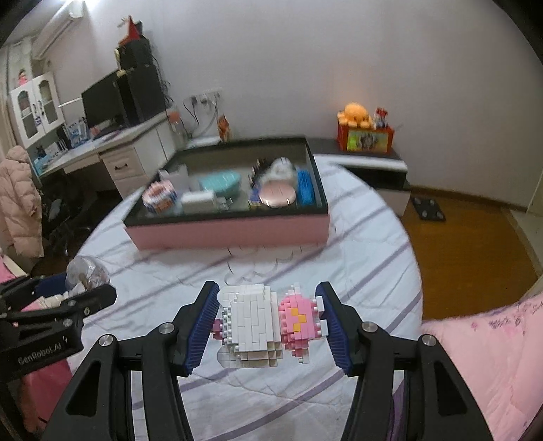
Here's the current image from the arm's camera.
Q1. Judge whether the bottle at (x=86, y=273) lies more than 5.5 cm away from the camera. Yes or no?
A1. Yes.

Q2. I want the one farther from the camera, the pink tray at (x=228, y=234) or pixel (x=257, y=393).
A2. That would be the pink tray at (x=228, y=234).

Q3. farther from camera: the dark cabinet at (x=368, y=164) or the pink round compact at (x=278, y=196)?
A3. The dark cabinet is further.

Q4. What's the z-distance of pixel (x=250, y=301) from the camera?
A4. Looks like 9.8 cm.

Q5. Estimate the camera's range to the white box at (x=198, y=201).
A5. 29.7 cm from the camera.

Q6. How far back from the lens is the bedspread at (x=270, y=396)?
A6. About 13.9 cm from the camera.

